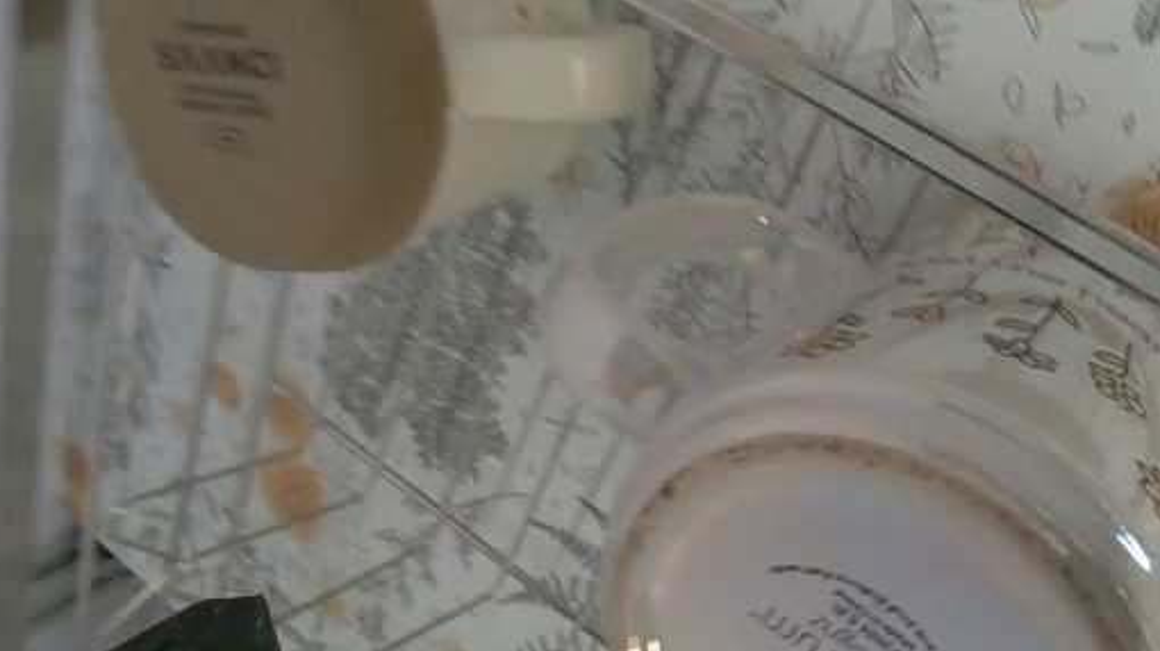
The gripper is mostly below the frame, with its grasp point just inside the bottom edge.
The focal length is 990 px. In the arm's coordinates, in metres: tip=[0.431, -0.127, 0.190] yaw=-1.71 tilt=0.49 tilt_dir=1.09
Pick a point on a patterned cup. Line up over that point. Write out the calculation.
Patterned cup: at (904, 588)
Going straight down, the gripper lands at: (850, 496)
Gap right in the picture ≈ 0.007 m
Gap up in the picture ≈ -0.012 m
Picture right, in the arm's axes = (cos(yaw), sin(yaw)) = (cos(-1.71), sin(-1.71)) = (-0.139, -0.990)
Picture up, in the arm's axes = (-sin(yaw), cos(yaw)) = (0.990, -0.139)
Move = gap right × picture right + gap up × picture up = 0.007 × (-0.139, -0.990) + (-0.012) × (0.990, -0.139) = (-0.013, -0.005) m
Target = tip + move = (0.431, -0.127) + (-0.013, -0.005) = (0.418, -0.132) m
Distance to move = √((-0.013)² + (-0.005)²) = 0.014 m
Lined up already (within 0.02 m)? 0.014 < 0.02, so yes
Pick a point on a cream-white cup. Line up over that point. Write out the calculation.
Cream-white cup: at (280, 51)
Going straight down, the gripper lands at: (850, 496)
Gap right in the picture ≈ -0.135 m
Gap up in the picture ≈ 0.052 m
Picture right, in the arm's axes = (cos(yaw), sin(yaw)) = (cos(-1.71), sin(-1.71)) = (-0.139, -0.990)
Picture up, in the arm's axes = (-sin(yaw), cos(yaw)) = (0.990, -0.139)
Move = gap right × picture right + gap up × picture up = -0.135 × (-0.139, -0.990) + 0.052 × (0.990, -0.139) = (0.070, 0.126) m
Target = tip + move = (0.431, -0.127) + (0.070, 0.126) = (0.501, -0.001) m
Distance to move = √(0.070² + 0.126²) = 0.144 m
Lined up already (within 0.02 m)? 0.144 ≥ 0.02, so no
